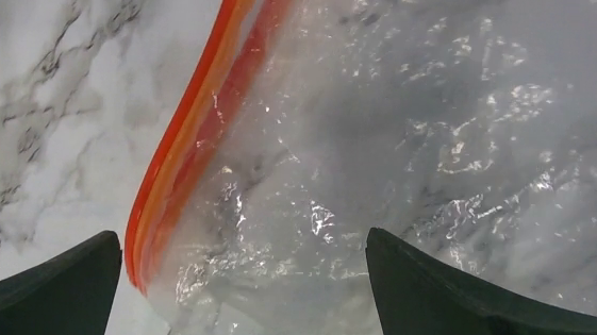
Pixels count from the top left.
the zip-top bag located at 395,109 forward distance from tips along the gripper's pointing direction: 0.046 metres
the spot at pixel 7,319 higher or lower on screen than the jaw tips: lower
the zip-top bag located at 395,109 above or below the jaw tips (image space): above
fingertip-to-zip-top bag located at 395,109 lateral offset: right 0.059 metres
